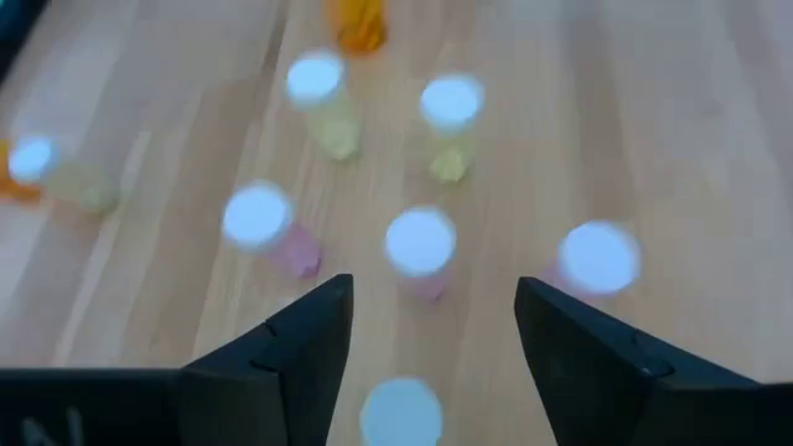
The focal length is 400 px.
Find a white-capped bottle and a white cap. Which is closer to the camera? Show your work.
White-capped bottle: at (70, 180), depth ~ 26.0 cm
White cap: at (423, 233), depth ~ 15.7 cm
Depths: 15.7 < 26.0
Closer: white cap
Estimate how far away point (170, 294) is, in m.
0.269
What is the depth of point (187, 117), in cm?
32.5
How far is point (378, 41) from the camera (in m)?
0.271
